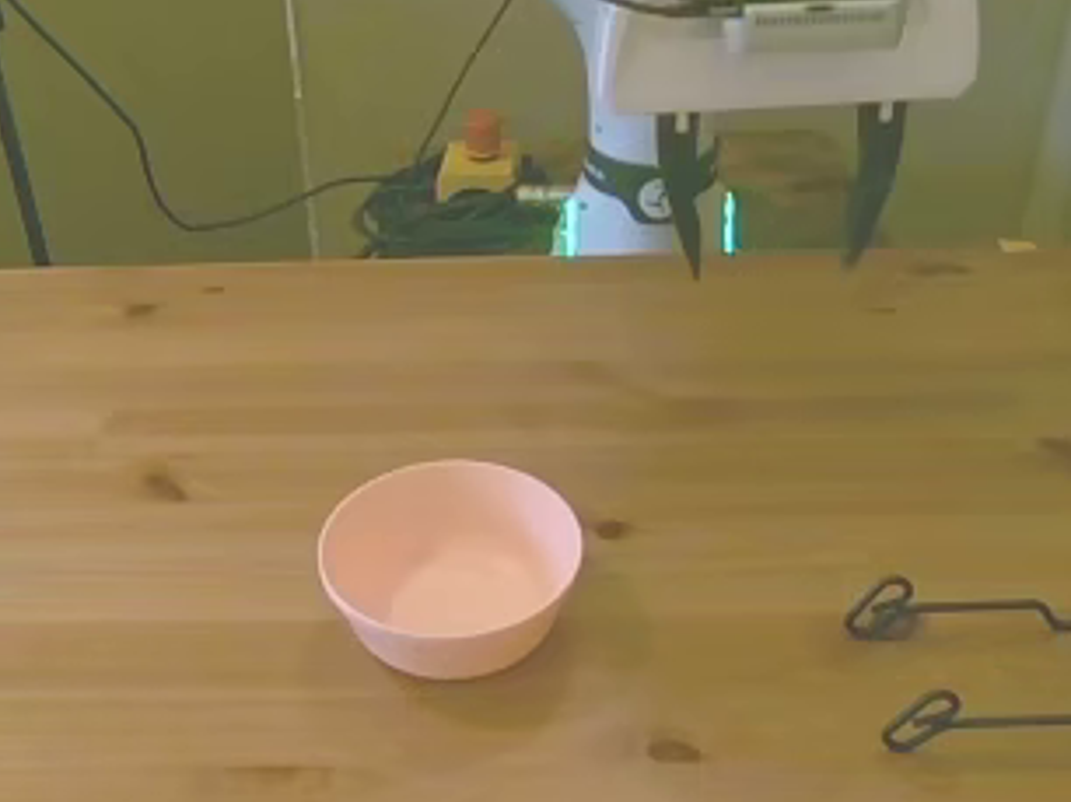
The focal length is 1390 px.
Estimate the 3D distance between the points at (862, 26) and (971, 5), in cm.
5.4
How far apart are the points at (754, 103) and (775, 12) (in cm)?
4.7
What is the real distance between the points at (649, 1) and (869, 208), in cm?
17.0
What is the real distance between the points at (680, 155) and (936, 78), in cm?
13.4
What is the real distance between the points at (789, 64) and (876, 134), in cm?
6.5
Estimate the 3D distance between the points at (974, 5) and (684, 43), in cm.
14.6
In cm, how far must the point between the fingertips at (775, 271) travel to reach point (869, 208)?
6.1
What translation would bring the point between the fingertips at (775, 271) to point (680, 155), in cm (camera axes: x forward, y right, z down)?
-4.0, -5.9, -5.9
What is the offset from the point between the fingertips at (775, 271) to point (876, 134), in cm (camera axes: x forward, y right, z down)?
-4.4, 4.3, -6.9
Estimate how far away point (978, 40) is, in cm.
70.4
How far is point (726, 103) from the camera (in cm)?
71.8
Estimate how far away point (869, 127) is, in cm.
73.0
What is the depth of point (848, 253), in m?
0.768
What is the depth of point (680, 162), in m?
0.738
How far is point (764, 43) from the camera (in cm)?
70.5
